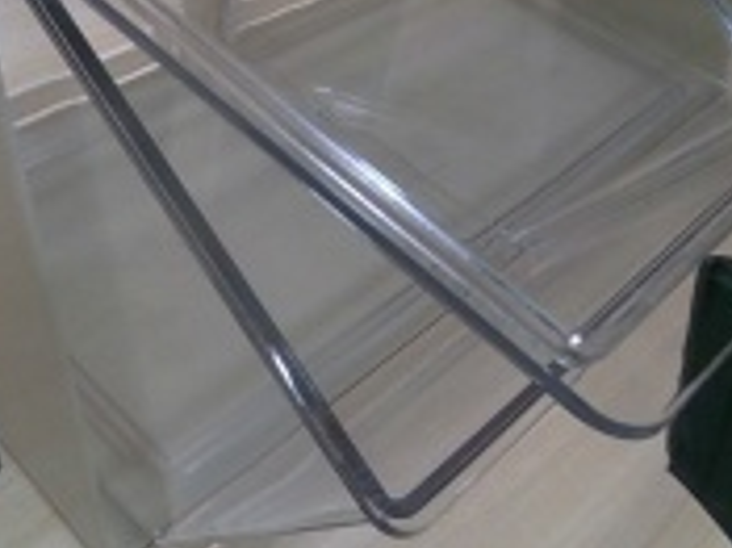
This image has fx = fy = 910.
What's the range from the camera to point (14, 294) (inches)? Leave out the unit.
5.4
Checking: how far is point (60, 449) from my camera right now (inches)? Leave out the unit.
6.2
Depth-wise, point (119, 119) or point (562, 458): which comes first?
point (119, 119)
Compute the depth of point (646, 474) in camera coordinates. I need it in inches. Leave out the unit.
8.5
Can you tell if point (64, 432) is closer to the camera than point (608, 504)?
Yes.
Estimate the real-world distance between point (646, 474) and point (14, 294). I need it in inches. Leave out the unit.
5.8
